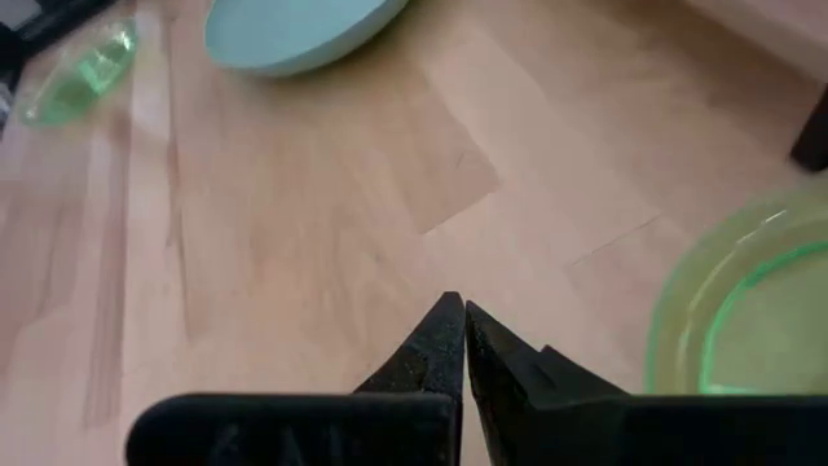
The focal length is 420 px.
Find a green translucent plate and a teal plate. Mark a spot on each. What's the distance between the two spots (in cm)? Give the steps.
Green translucent plate: pixel (87, 73), depth: about 45.2 cm
Teal plate: pixel (272, 38), depth: about 33.1 cm
Gap across the image: about 24.4 cm
Depth gap = 45.2 - 33.1 = 12.1 cm
Total distance = sqrt(gap across the image^2 + depth gap^2) = sqrt(24.4^2 + 12.1^2) = 27.2 cm
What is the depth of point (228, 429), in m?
0.037
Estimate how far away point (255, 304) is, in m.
0.221
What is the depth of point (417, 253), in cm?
20.1
